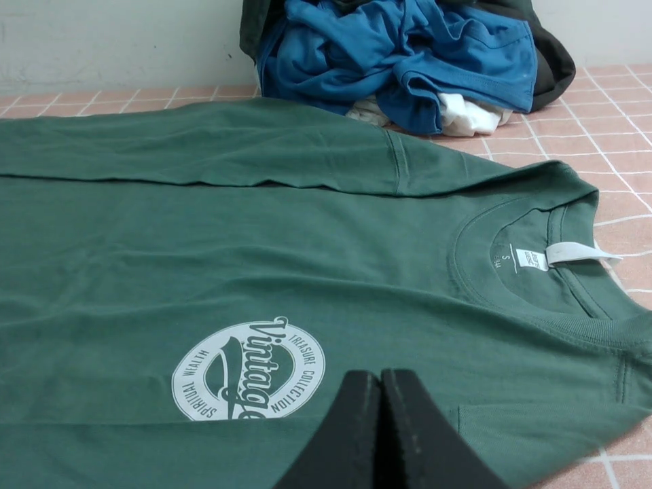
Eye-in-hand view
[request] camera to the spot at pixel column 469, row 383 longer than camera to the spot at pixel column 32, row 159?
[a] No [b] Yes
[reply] [a]
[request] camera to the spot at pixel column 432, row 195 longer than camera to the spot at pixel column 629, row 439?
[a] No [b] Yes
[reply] [b]
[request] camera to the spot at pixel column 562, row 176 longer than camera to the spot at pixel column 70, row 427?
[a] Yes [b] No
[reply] [a]
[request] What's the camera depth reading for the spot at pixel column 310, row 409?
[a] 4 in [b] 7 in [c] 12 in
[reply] [c]
